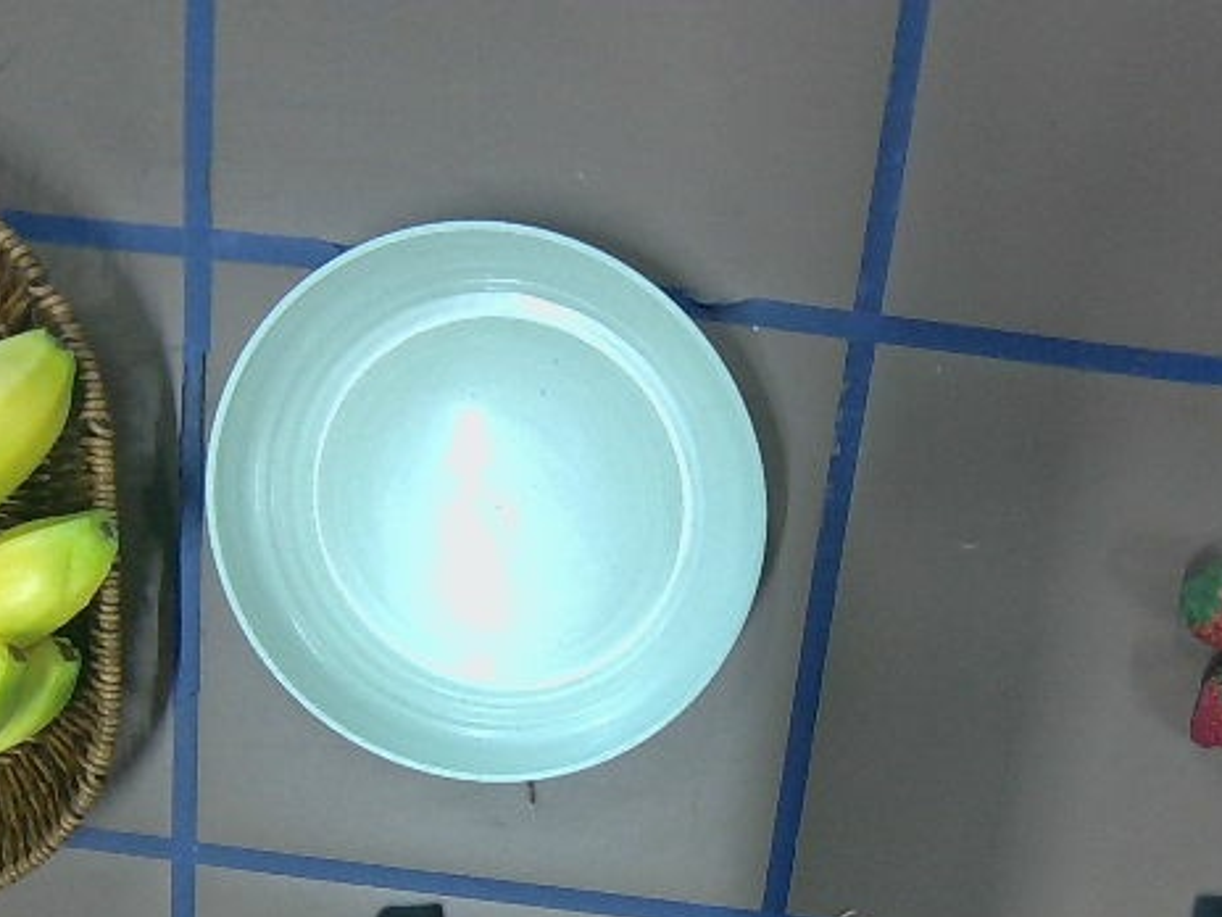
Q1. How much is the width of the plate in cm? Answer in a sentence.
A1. To fit around the plate, the fingers should spread 19.5cm.

